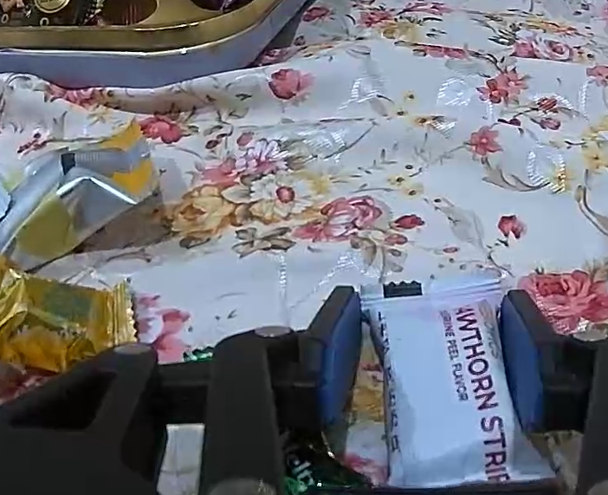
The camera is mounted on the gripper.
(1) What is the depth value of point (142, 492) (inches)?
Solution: 2.4 in
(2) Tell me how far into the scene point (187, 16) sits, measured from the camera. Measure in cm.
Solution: 25.1 cm
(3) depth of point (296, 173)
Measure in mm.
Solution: 223 mm
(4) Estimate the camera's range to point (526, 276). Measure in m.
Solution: 0.177 m
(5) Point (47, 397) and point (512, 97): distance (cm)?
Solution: 20.8 cm
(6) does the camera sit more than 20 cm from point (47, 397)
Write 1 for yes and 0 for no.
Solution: 0
